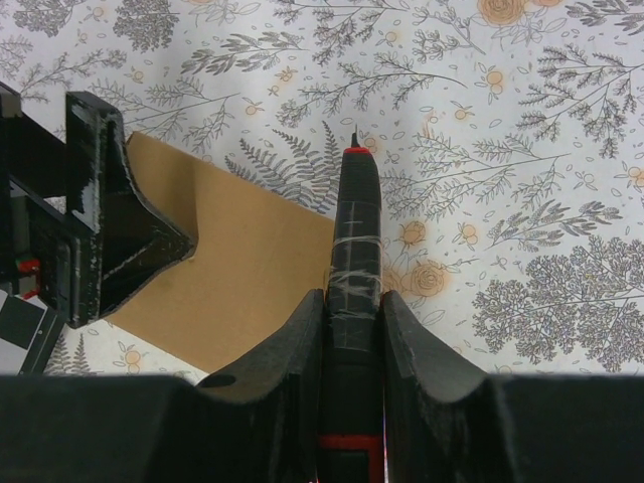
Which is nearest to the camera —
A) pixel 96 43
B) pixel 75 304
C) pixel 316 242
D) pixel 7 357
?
pixel 75 304

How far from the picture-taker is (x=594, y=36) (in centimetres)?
34.5

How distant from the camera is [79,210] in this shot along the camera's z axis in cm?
18.5

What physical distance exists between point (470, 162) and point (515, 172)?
0.038m

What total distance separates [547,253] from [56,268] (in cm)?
32.8

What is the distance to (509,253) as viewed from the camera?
0.341 meters

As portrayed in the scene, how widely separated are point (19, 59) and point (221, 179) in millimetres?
281

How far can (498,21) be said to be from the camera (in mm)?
357

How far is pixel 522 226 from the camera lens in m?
0.341

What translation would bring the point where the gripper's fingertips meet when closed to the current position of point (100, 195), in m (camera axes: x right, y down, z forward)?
(-0.097, -0.038, 0.028)

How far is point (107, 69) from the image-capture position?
0.402 meters

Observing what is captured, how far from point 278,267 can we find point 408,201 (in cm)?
14.0

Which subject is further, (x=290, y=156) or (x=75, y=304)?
(x=290, y=156)

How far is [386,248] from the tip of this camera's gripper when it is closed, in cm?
21.1

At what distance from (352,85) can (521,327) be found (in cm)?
24.5

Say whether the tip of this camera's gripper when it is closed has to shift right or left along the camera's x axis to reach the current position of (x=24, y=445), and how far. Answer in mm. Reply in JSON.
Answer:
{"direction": "left", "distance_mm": 32}

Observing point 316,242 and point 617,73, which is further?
point 617,73

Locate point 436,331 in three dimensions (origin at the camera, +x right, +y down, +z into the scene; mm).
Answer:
(93, 73, 345)

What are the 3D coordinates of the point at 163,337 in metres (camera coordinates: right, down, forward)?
(-0.097, 0.059, 0.275)

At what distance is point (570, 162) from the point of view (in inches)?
13.39

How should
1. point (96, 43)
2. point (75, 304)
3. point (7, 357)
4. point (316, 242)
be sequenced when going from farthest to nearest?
point (96, 43)
point (7, 357)
point (316, 242)
point (75, 304)

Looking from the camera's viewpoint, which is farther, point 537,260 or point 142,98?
point 142,98

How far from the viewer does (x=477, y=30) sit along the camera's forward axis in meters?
0.359

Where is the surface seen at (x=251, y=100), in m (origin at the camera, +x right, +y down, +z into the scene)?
(-0.060, -0.122, 0.381)

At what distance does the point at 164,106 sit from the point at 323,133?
0.143 m

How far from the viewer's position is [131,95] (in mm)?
397

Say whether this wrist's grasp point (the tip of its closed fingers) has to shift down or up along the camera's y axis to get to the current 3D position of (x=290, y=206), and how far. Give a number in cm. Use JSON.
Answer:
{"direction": "up", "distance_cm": 4.1}
